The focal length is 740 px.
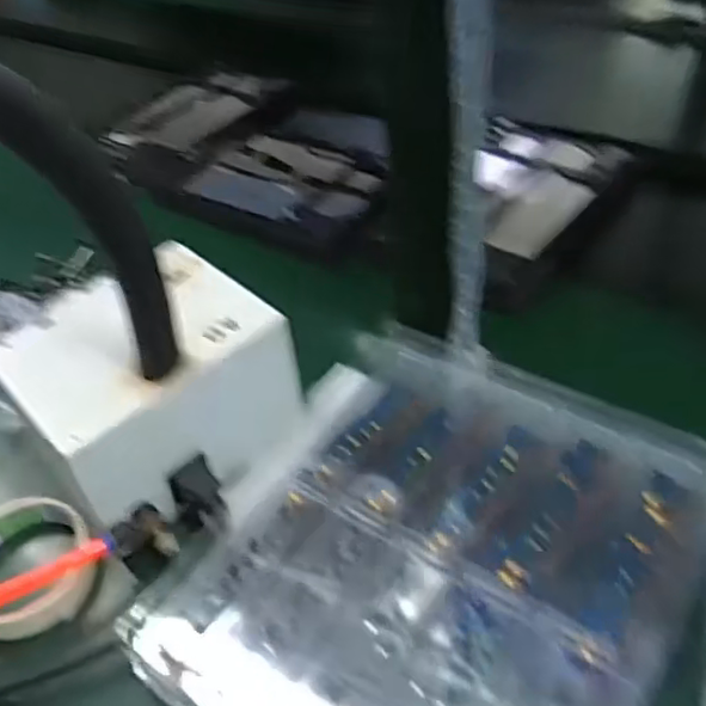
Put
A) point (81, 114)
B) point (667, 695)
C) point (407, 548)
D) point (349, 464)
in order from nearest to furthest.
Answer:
point (667, 695) < point (407, 548) < point (349, 464) < point (81, 114)

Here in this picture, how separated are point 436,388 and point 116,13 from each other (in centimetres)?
152.3

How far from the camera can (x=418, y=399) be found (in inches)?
19.49

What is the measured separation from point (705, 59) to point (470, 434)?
30.09 inches

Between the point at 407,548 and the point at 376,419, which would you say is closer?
the point at 407,548

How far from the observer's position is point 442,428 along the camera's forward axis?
0.474 meters

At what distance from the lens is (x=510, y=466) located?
44.8 centimetres

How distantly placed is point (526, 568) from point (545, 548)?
1.6 centimetres

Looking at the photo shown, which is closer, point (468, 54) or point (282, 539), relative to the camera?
point (468, 54)

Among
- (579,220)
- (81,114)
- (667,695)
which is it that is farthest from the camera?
(81,114)

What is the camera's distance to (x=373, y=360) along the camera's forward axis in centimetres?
52.7

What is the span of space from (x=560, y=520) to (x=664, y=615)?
6.7cm

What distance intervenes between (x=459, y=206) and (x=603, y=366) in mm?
1048

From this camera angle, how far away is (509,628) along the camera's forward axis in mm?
380

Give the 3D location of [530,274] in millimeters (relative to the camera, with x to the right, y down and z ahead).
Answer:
(143, -64, 610)

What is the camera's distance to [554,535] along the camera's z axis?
41.4cm

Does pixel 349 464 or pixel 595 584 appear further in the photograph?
pixel 349 464

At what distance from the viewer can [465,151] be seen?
40.9 centimetres

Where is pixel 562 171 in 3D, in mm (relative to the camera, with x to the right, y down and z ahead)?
(191, -167, 694)

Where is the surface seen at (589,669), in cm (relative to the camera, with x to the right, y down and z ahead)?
(11.3, 15.2, 36.4)

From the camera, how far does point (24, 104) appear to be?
29.5cm

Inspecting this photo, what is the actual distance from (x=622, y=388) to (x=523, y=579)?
107.6cm

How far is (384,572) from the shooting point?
0.405 m
